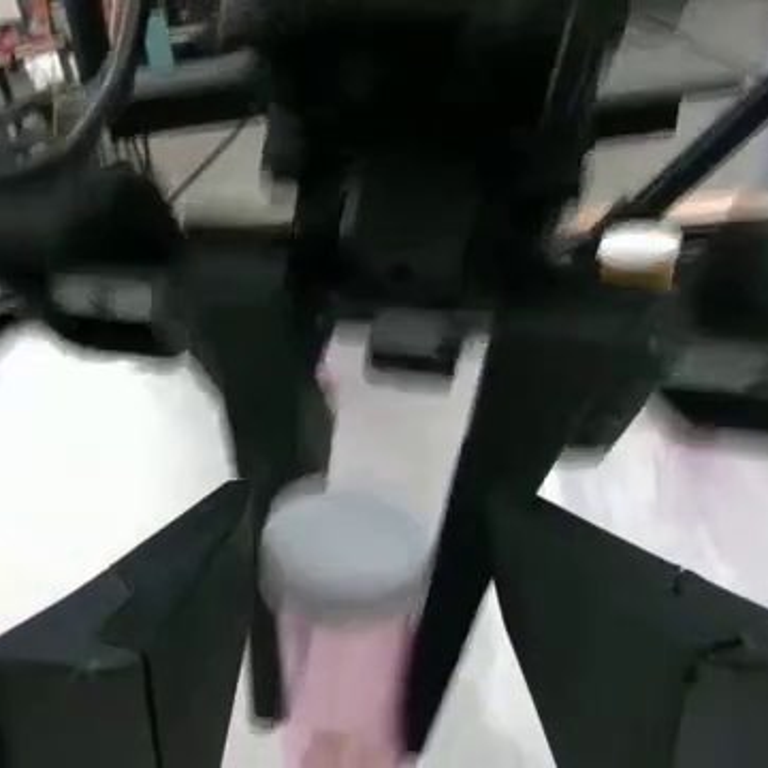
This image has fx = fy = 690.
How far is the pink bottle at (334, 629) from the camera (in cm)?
11.1
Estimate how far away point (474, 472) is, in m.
0.123
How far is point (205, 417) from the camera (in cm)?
45.4
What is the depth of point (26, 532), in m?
0.382
